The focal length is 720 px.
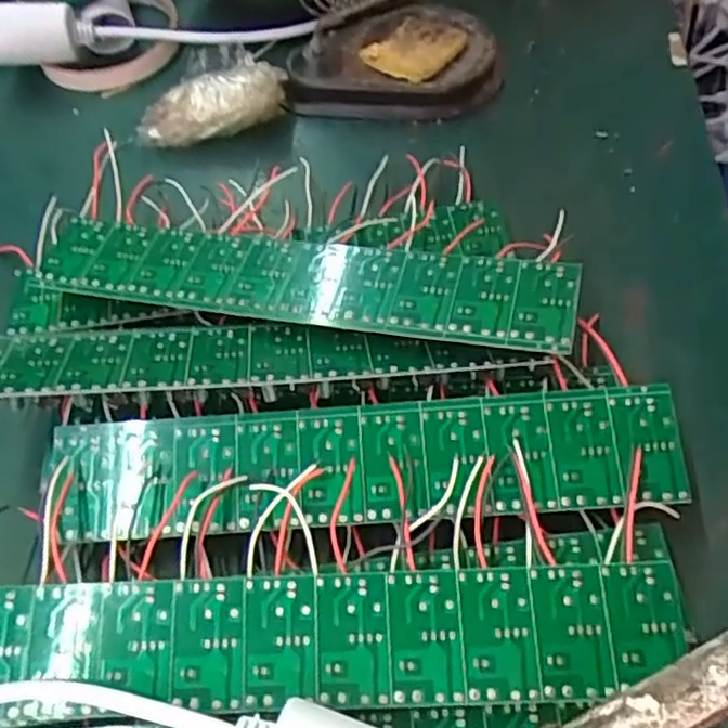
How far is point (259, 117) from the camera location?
1.139 ft

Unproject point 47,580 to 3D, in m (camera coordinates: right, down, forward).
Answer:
(-0.092, 0.063, 0.210)

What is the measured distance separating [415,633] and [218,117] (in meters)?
0.252

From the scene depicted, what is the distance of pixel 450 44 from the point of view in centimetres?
36.6

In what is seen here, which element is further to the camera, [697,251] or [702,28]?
[702,28]

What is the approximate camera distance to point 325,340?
0.250m

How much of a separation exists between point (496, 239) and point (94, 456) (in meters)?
0.174

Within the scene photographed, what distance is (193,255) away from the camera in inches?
10.85

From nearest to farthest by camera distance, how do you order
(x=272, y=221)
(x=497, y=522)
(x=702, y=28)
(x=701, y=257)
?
(x=497, y=522) → (x=701, y=257) → (x=272, y=221) → (x=702, y=28)

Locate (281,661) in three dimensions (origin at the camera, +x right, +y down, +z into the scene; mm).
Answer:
(-23, 82, 199)

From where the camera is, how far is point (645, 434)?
22.9cm

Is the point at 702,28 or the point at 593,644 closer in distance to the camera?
the point at 593,644

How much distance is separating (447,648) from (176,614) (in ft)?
0.251

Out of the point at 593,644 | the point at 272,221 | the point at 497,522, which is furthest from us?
the point at 272,221

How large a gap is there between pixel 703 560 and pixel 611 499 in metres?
0.042

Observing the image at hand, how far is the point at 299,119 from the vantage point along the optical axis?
0.356 meters

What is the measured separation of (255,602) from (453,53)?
0.944ft

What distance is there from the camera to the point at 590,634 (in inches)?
7.78

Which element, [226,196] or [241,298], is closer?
[241,298]

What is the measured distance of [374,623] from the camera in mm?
201

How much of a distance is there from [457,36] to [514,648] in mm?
300

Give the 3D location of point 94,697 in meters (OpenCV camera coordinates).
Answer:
(-0.071, 0.088, 0.191)

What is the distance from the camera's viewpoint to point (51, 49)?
1.221 feet
